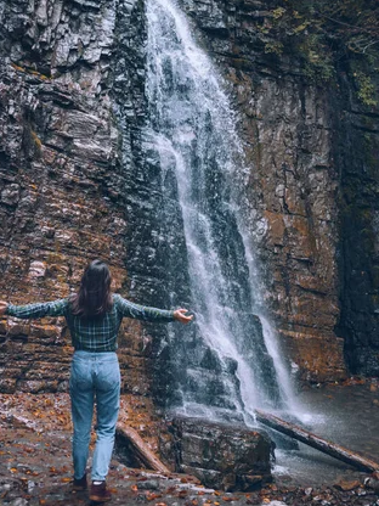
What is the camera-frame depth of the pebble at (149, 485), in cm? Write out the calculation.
Opposite edges: (136, 484), (159, 485)
Physical size across the view ≈ 22.1 cm
Apparent size = √((159 - 136)² + (485 - 484)²) = 23 px
Focal length ≈ 580 px
Distance = focal length × physical size / apparent size = 580 × 22.1 / 23 = 557.3 cm
